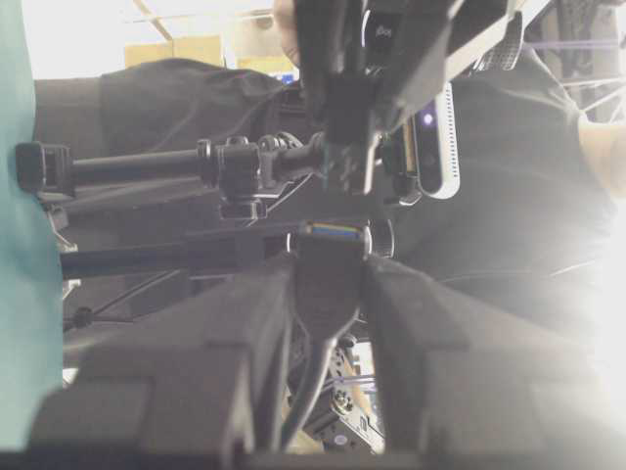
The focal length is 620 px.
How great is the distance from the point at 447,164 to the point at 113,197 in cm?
41.9

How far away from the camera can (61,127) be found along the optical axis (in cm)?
95.0

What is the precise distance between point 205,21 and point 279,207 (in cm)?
457.8

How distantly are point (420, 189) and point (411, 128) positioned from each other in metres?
0.046

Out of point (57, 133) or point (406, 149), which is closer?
point (406, 149)

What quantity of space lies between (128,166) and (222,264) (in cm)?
13.0

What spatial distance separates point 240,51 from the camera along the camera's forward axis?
5024mm

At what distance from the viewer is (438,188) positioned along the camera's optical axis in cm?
45.9

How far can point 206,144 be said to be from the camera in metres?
0.521

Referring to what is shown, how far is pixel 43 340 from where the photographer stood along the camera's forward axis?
44.7cm

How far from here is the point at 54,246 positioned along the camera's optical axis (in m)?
0.479

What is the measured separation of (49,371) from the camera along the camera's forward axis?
0.453 m

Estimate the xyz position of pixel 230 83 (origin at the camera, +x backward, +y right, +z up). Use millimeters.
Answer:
(-1050, -121, 249)

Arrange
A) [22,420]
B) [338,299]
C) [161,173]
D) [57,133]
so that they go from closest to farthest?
[338,299] → [22,420] → [161,173] → [57,133]

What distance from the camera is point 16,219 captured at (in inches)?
16.90

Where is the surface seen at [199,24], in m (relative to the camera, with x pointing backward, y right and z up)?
(-4.815, -0.797, 1.597)

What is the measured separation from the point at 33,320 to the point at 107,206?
1.057 feet

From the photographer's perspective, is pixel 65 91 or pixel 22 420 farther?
pixel 65 91

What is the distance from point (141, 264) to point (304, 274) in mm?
338

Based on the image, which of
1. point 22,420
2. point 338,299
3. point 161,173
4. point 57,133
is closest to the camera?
point 338,299

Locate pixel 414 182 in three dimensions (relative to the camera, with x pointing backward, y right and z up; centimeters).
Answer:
(-47.2, 8.5, 3.7)

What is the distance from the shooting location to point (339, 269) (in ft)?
0.531

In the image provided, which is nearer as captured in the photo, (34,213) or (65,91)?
(34,213)
